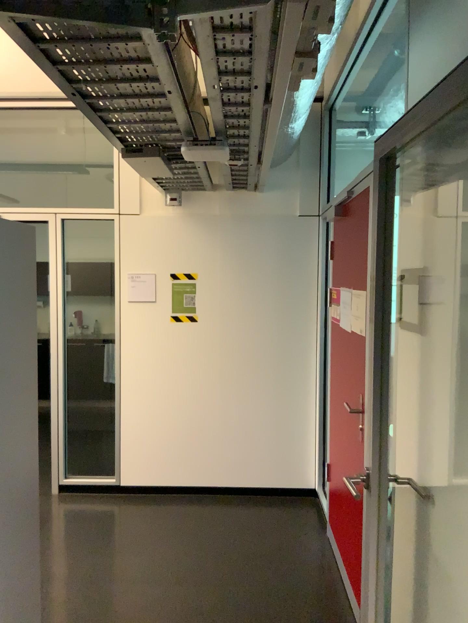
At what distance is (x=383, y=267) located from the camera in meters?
1.58

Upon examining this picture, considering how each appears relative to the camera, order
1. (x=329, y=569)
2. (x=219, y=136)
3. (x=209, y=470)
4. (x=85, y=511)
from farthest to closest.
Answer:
1. (x=209, y=470)
2. (x=85, y=511)
3. (x=329, y=569)
4. (x=219, y=136)

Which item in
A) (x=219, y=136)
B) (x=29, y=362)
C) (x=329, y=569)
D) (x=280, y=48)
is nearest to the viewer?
(x=280, y=48)

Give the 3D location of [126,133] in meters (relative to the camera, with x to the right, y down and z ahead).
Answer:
(-0.47, -0.75, 2.30)

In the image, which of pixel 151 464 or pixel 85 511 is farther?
pixel 151 464

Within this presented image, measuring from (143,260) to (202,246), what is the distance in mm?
453

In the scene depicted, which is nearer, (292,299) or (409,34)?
(409,34)

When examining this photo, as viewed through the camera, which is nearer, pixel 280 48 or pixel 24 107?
pixel 280 48

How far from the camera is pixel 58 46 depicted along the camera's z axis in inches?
58.5

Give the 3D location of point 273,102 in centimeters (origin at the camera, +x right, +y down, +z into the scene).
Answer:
(14, -72, 185)

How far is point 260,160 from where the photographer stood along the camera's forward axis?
119 inches

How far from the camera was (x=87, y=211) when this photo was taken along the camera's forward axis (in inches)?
150

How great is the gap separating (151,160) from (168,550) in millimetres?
2300

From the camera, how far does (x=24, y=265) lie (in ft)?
6.92

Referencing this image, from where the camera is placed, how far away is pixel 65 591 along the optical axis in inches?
108

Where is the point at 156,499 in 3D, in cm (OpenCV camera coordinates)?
(-58, 146, 393)

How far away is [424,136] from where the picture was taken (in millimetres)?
1525

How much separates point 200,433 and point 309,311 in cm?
124

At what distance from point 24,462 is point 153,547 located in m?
1.38

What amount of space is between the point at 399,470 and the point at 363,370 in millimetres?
881

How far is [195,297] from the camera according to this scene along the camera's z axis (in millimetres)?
3928

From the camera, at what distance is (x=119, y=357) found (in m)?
3.95

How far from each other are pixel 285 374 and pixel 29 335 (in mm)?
2221
